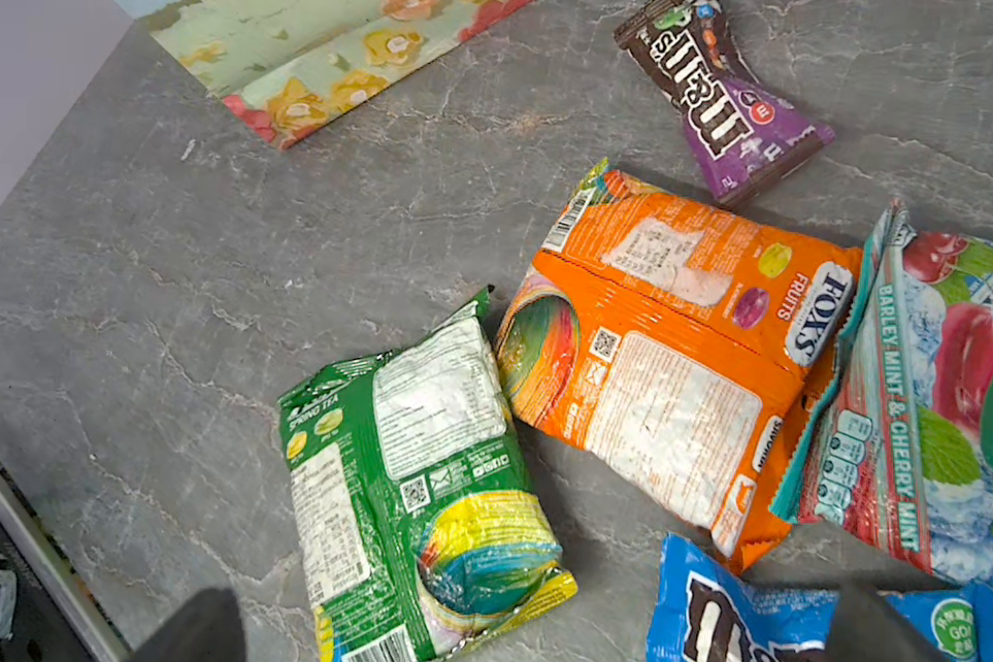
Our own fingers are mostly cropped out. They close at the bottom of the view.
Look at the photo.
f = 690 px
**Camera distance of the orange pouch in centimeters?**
29.4

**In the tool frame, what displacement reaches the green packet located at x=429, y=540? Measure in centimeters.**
left by 4.4, down by 15.3 and forward by 14.8

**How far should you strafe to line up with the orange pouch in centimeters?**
right by 6.1

